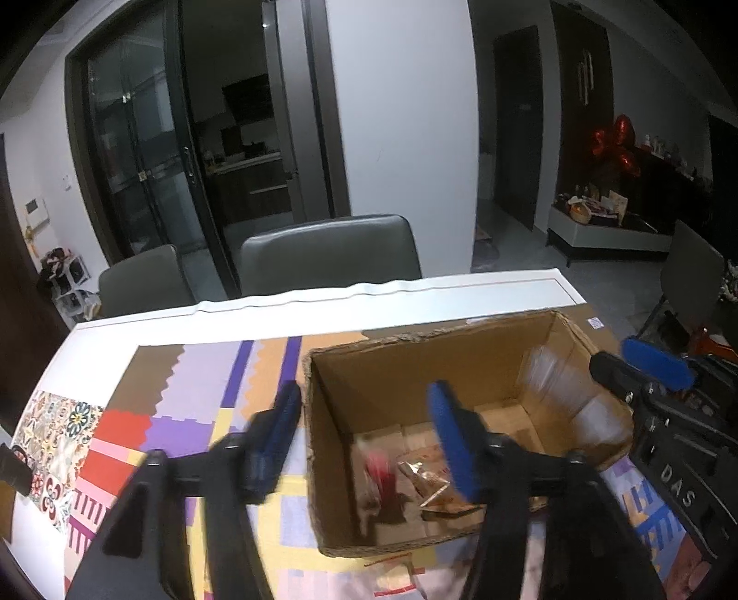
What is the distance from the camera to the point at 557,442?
229 mm

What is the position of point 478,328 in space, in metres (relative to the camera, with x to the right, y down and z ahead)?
(0.093, 0.012, 0.221)

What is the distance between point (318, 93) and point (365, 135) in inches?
10.89

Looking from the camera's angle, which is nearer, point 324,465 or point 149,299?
point 324,465

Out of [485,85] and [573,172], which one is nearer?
[573,172]

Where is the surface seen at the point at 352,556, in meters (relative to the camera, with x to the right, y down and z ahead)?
(-0.007, 0.122, 0.104)

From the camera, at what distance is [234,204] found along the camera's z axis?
295.3 cm

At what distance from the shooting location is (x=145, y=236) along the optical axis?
129.4cm

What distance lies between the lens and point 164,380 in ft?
1.31

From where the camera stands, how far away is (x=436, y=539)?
4.23 inches

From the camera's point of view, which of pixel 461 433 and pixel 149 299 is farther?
pixel 149 299

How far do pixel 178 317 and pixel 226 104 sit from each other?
330.4cm

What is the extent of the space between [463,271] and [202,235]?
1.46 meters

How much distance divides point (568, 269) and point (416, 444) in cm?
226.2

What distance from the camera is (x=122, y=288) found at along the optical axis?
0.61 meters

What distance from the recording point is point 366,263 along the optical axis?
1.877 feet

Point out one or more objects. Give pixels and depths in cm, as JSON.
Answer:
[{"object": "colourful cover", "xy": [193, 393], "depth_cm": 37.6}, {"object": "red snack packet", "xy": [379, 476], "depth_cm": 24.3}, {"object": "white table", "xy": [322, 304], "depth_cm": 52.4}, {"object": "open cardboard box", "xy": [370, 393], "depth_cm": 25.2}]

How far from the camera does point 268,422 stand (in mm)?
92
